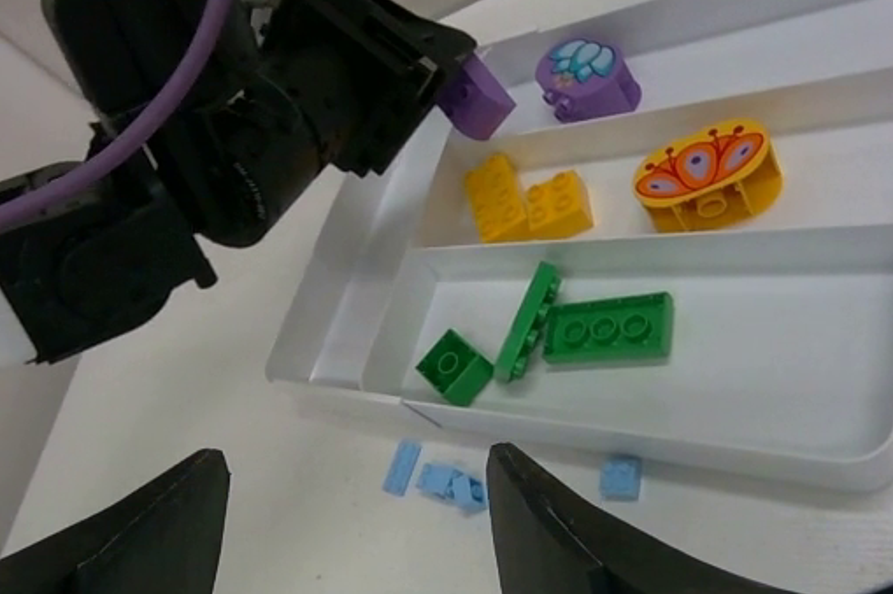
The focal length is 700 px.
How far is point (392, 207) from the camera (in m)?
0.530
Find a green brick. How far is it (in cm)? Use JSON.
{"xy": [632, 326], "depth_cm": 34.8}
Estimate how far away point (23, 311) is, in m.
0.266
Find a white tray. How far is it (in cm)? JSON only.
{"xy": [788, 382], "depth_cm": 29.8}
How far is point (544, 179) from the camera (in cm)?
43.8
